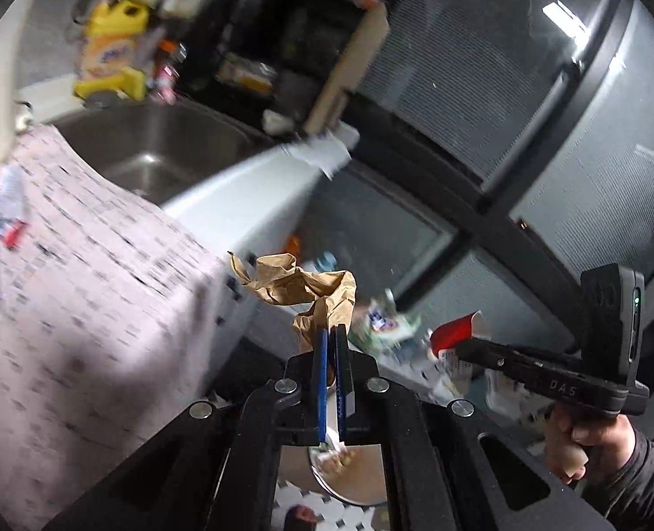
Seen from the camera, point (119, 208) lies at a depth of 21cm.
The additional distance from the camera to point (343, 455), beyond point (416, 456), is 50cm.
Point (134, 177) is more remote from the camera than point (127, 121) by 7cm.
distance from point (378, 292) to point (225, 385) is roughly 70cm
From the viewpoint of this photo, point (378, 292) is 96cm away.
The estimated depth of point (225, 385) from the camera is 97cm.
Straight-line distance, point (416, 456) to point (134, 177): 65cm.
